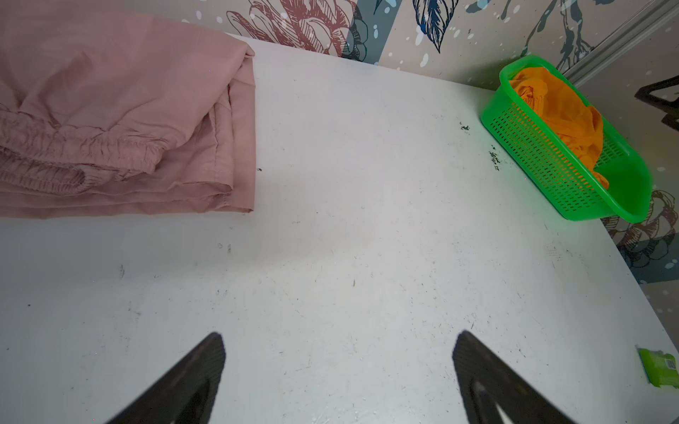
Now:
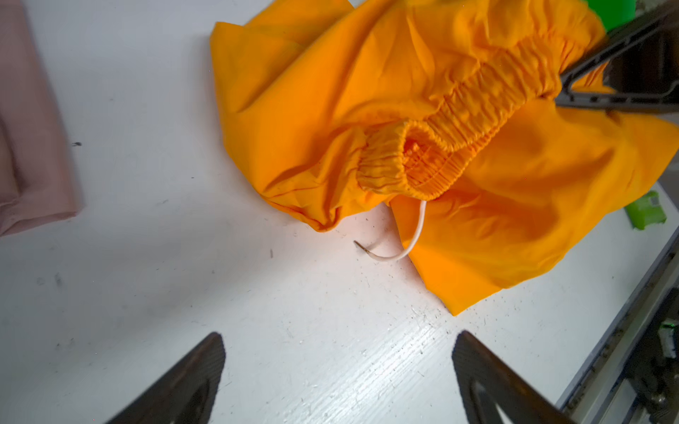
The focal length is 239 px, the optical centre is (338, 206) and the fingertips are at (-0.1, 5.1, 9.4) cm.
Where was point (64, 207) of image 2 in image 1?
[249, 205]
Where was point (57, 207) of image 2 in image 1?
[247, 204]
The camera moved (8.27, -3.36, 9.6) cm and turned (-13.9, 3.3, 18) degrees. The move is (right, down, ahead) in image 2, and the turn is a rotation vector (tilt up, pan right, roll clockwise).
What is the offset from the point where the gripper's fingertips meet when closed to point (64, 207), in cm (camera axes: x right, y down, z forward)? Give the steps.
In image 1: (249, 205)
Lens distortion: small
Without the rotation = (249, 205) rotated by (13.9, -3.3, -18) degrees = (226, 178)
Disparity in x = 226 - 64 = 162 px
Pixels from centre = 226 - 338 = -112 px
Depth = (focal length * move right - pixels from centre * move ahead) / disparity = (239 * 8.27 - (-112) * 9.6) / 162 = (1976.53 - (-1075.2)) / 162 = 3051.73 / 162 = 18.8 cm
Right of the camera = (x - centre x) * depth / focal length = (64 - 338) * 18.8 / 239 = -21.6 cm
Down from the camera = (y - centre y) * depth / focal length = (207 - 206) * 18.8 / 239 = 0.1 cm
Offset = (right, down, depth) - fingertips = (-21.6, 0.1, 18.8) - (-0.1, 5.1, 9.4) = (-21.5, -5.0, 9.4) cm
Would the fingertips close on that exact spot? no
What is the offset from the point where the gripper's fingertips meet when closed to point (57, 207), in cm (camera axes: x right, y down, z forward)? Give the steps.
In image 1: (247, 204)
Lens distortion: small
Without the rotation = (247, 204) rotated by (13.9, -3.3, -18) degrees = (224, 177)
Disparity in x = 224 - 57 = 167 px
Pixels from centre = 224 - 338 = -114 px
Depth = (focal length * move right - pixels from centre * move ahead) / disparity = (239 * 8.27 - (-114) * 9.6) / 167 = (1976.53 - (-1094.4)) / 167 = 3070.93 / 167 = 18.4 cm
Right of the camera = (x - centre x) * depth / focal length = (57 - 338) * 18.4 / 239 = -21.6 cm
Down from the camera = (y - centre y) * depth / focal length = (207 - 206) * 18.4 / 239 = 0.1 cm
Offset = (right, down, depth) - fingertips = (-21.6, 0.1, 18.4) - (-0.1, 5.1, 9.4) = (-21.5, -5.0, 9.0) cm
Would the fingertips close on that exact spot? no
